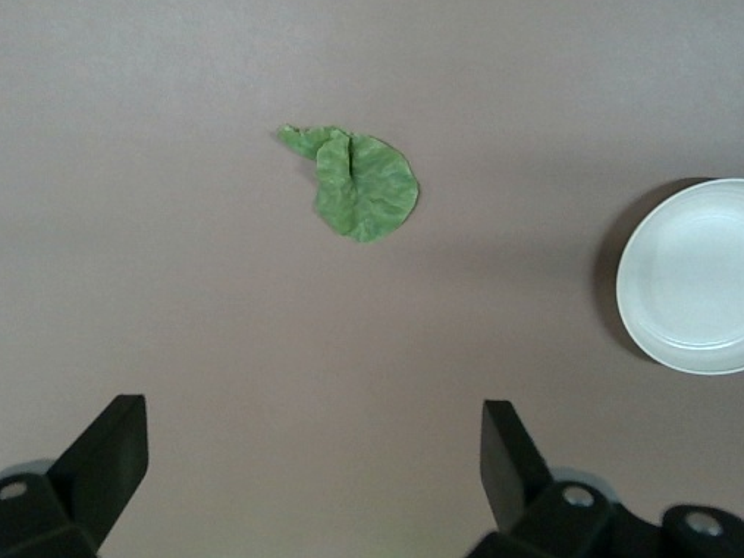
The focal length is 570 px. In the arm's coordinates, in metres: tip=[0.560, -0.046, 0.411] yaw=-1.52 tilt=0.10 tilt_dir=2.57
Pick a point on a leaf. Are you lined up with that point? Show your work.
Leaf: at (367, 185)
Spot straight below the gripper: (364, 206)
Gap right in the image: about 0.003 m
Gap up in the image: about 0.021 m
Image right, in the arm's axes = (cos(yaw), sin(yaw)) = (cos(-1.52), sin(-1.52)) = (0.051, -0.999)
Image up, in the arm's axes = (-sin(yaw), cos(yaw)) = (0.999, 0.051)
Move = gap right * image right + gap up * image up = 0.003 * (0.051, -0.999) + 0.021 * (0.999, 0.051) = (0.021, -0.002) m
Target = tip + move = (0.560, -0.046) + (0.021, -0.002) = (0.581, -0.048) m
Length of the move = sqrt(0.021^2 + (-0.002)^2) = 0.021 m
Lined up (within 0.02 m)? 0.021 >= 0.02, so no
